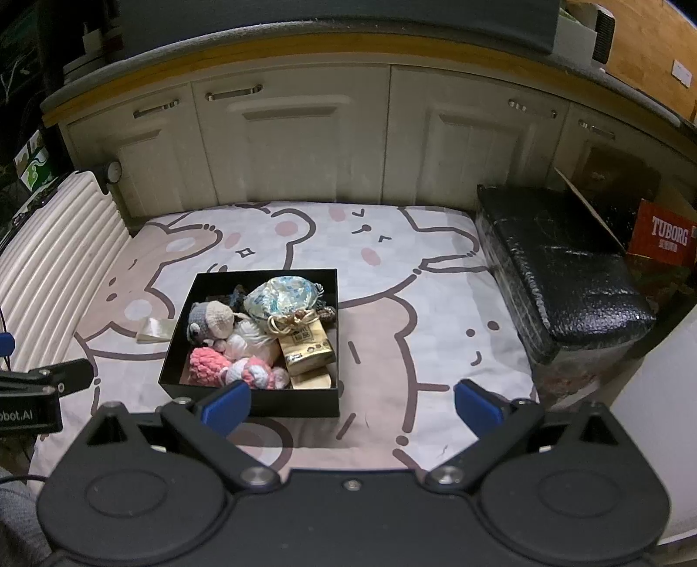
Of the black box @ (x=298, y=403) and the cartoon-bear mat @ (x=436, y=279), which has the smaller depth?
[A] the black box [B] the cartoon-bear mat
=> A
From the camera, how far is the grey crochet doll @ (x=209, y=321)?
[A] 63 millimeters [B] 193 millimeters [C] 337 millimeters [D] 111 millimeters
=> C
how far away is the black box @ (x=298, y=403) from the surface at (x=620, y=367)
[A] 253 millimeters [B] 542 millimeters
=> B
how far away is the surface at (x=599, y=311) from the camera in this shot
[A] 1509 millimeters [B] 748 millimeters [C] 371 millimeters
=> C
